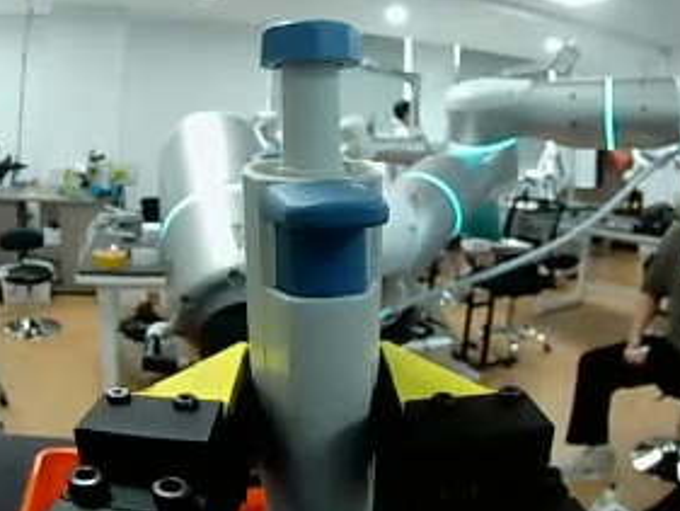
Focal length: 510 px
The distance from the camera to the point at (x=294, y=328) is 0.09 m.
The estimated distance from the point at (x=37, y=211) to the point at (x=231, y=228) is 3.90 m.
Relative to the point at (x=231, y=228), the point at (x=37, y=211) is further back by 3.17 m.
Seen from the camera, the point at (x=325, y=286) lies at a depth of 0.09 m.
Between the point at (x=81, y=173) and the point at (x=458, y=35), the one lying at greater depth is the point at (x=458, y=35).
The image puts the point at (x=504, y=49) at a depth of 5.82 m.
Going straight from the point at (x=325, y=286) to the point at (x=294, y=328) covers 0.01 m.
